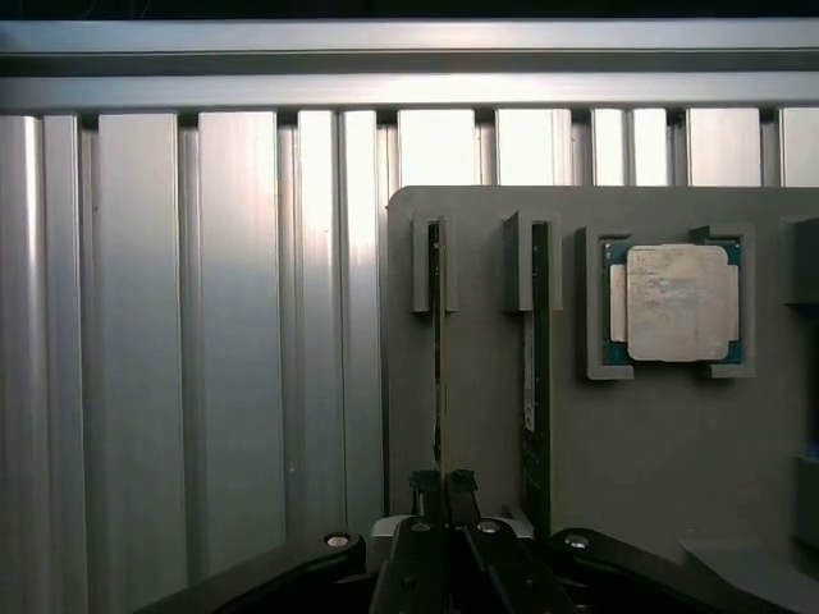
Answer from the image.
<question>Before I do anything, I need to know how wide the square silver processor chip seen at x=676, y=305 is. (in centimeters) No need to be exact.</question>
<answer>4 centimeters</answer>
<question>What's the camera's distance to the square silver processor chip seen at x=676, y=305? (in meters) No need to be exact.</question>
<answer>0.18 meters</answer>
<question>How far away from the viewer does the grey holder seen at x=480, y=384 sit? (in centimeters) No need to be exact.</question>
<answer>20 centimeters</answer>
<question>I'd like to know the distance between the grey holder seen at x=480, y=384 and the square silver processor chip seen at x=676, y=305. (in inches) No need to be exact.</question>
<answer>3 inches</answer>
